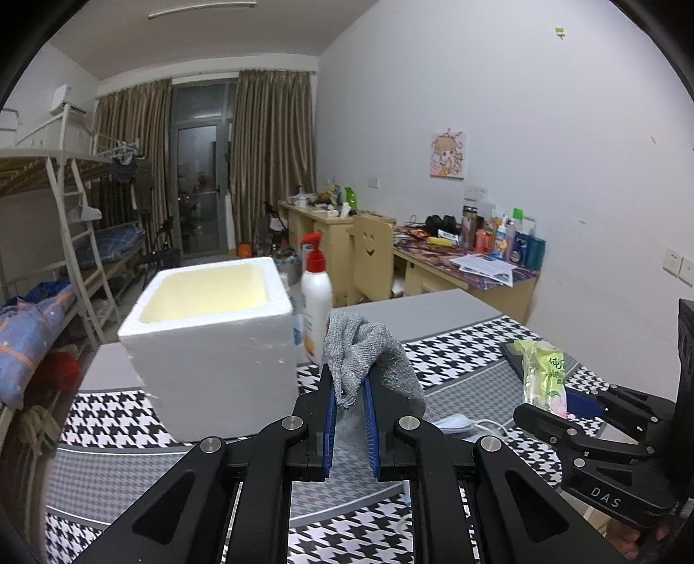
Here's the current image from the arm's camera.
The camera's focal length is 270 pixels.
How much distance lies between the point at (188, 388) and the white foam box at (208, 343), point to point?
0.060 m
Estimate the real-world distance between the grey knit cloth at (369, 352) and the point at (212, 334).
0.158 m
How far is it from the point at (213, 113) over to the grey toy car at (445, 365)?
not in view
Out of the point at (346, 345) and the worktop at (434, 313), which is closer in?
the point at (346, 345)
